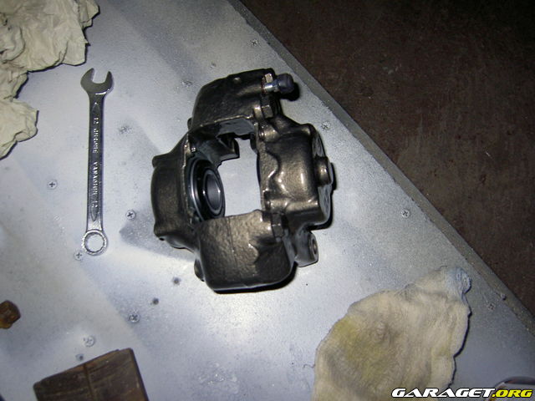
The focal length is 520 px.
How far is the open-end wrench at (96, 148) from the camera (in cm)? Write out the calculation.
Edge pixels: (93, 68), (93, 255)
True size parallel to the image plane ≈ 15.7 cm
Size in pixels = 255 - 68 = 187 px
Depth = focal length · true size / size in pixels = 520 · 15.7 / 187 = 43.7 cm
